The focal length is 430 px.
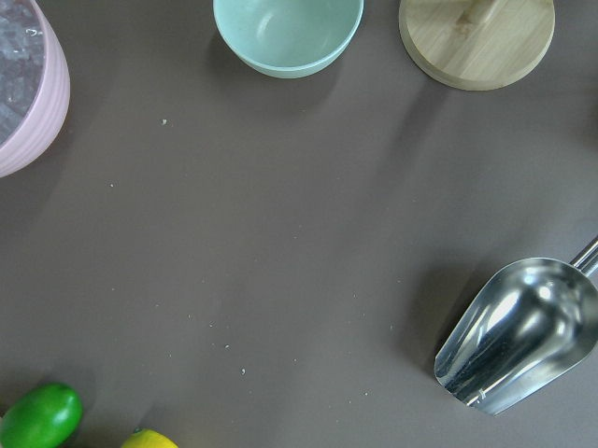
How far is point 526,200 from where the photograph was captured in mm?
405

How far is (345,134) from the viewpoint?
423mm

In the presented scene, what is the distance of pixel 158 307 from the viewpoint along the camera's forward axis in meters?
0.409

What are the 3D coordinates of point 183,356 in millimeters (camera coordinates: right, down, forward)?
(-108, 124, 402)

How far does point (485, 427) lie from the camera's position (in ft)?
1.249

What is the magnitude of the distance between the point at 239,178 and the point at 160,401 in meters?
0.221

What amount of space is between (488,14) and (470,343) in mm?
303

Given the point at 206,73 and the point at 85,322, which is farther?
the point at 206,73

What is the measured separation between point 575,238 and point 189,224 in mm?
362

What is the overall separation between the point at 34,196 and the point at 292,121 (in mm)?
268

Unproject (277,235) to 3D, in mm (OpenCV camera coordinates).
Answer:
(-21, 12, 413)

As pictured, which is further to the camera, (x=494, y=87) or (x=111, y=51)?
(x=111, y=51)

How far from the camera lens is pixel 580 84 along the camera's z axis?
0.418 meters

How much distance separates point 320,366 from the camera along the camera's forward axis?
39.5 cm

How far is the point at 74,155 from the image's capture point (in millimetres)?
433

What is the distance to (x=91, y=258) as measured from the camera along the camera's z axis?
418mm

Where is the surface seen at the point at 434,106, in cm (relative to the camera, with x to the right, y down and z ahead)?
(13.2, -11.3, 42.2)

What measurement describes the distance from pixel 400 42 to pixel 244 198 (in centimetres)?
22.1

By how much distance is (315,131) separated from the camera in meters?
0.425

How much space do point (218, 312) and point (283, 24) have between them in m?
0.290

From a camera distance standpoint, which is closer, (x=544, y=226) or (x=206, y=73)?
(x=544, y=226)
